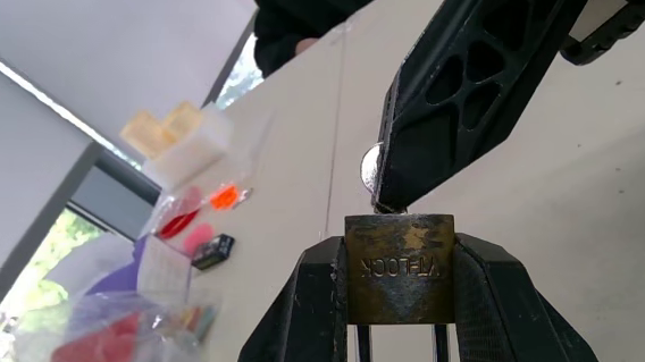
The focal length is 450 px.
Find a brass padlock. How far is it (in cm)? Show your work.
Pixel: (399, 253)
Endpoints: (400, 215), (400, 323)
Apparent span = 323 − 215 = 108 px
True span ≈ 2.3 cm
Distance from the camera = focal length × true span ÷ apparent span = 450 × 2.3 ÷ 108 = 9.6 cm
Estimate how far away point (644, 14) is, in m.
0.103
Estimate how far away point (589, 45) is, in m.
0.113
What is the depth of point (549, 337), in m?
0.063
